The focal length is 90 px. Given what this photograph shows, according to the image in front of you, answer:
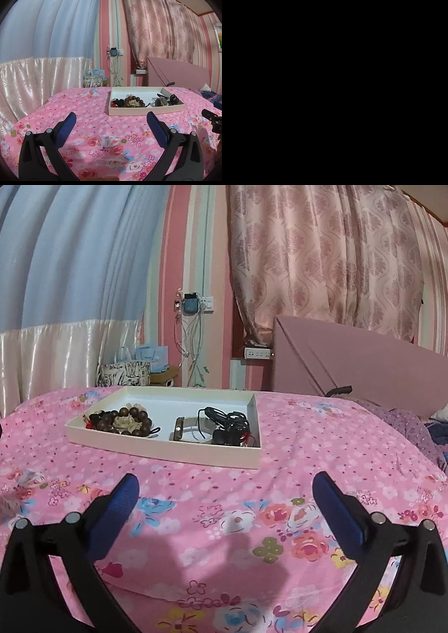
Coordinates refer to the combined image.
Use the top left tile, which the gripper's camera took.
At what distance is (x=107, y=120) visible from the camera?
26.9 cm

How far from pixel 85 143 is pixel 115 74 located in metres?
1.113

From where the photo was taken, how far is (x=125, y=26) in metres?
1.007

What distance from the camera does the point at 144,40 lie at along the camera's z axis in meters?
1.019

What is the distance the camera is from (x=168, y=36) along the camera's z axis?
94.2cm

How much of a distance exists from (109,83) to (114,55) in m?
0.423

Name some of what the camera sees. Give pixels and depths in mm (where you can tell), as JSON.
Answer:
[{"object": "shallow white box tray", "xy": [145, 110], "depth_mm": 278}, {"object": "brown bangle", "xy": [158, 102]}, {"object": "brown wooden bead bracelet", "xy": [135, 102]}, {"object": "bedspread", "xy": [97, 132], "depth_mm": 214}]

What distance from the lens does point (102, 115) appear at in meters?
0.297

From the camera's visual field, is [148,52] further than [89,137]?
Yes

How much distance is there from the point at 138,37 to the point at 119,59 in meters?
0.447

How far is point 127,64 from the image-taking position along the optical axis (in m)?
1.180

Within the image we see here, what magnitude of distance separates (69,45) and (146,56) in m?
1.028

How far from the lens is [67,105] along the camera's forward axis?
1.100ft

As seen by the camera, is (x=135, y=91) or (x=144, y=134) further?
(x=135, y=91)

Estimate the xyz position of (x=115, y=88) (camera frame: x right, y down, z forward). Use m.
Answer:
(0.026, 0.001, 0.508)

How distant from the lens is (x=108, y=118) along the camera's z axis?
0.279 m

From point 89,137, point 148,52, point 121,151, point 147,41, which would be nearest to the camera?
point 121,151

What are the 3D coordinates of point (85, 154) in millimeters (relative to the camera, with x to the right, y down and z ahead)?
(-55, 143, 139)
